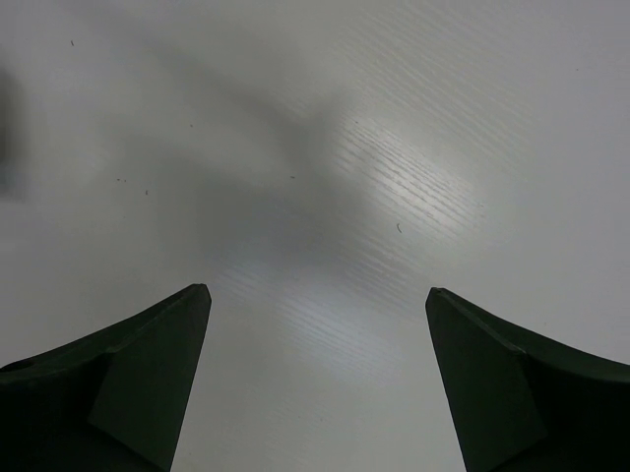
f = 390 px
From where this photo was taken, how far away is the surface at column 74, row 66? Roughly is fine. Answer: About 0.22 m
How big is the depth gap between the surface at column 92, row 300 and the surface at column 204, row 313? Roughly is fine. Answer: About 0.11 m
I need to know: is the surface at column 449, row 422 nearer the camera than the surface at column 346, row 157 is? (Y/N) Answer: N
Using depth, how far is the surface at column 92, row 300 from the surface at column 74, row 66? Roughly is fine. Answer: About 0.15 m
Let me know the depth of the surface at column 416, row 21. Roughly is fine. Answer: About 0.21 m
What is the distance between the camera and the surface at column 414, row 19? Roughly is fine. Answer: About 0.21 m
